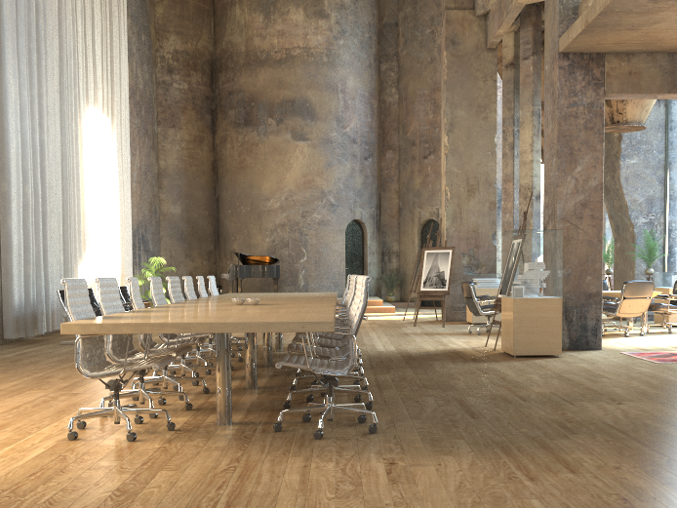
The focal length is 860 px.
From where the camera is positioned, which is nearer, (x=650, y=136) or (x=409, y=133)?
(x=650, y=136)

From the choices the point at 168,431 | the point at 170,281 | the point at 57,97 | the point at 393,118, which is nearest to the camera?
the point at 168,431

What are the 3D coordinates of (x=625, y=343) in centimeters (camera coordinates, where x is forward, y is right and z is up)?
(1216, 412, -129)

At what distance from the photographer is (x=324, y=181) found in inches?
977

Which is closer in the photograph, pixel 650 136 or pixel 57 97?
pixel 57 97

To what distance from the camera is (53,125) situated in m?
15.3

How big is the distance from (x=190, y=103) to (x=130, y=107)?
13.2 feet

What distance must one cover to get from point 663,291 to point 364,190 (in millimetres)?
11326

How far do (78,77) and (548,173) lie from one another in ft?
31.7

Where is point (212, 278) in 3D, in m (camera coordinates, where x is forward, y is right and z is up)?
(11.87, -1.74, -0.34)

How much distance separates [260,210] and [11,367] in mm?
15367

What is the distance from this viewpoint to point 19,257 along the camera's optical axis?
13.4m

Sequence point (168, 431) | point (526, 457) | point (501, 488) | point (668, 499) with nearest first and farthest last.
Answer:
1. point (668, 499)
2. point (501, 488)
3. point (526, 457)
4. point (168, 431)

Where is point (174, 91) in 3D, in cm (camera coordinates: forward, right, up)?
(2524, -472, 464)

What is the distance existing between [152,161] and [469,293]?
12.8 metres

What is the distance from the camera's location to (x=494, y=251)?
18.2 m

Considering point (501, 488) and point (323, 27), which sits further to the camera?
point (323, 27)

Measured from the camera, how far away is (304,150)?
24.7m

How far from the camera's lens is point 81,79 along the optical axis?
1716cm

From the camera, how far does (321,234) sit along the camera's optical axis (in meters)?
24.7

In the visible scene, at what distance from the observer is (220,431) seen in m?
5.61

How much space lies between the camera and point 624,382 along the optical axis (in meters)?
7.87

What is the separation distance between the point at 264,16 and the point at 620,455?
2196 centimetres
